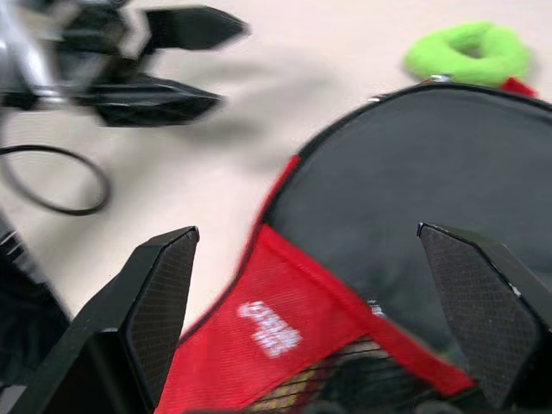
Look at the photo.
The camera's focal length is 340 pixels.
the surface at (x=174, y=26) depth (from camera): 0.240 m
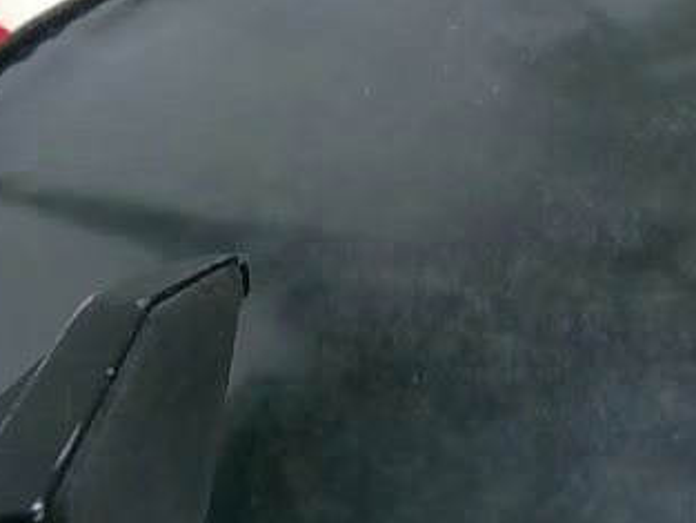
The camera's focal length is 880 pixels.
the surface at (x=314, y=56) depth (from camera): 0.155 m
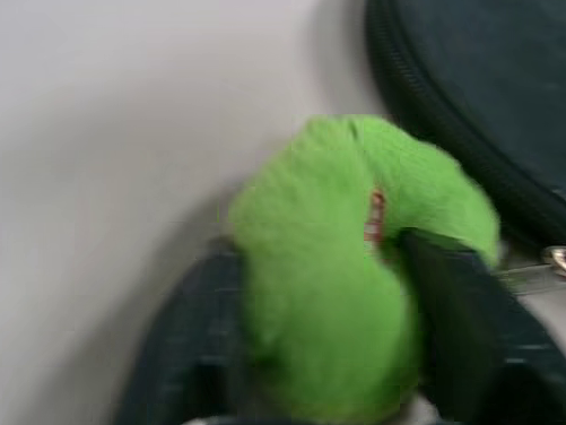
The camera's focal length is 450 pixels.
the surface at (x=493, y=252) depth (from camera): 0.105 m
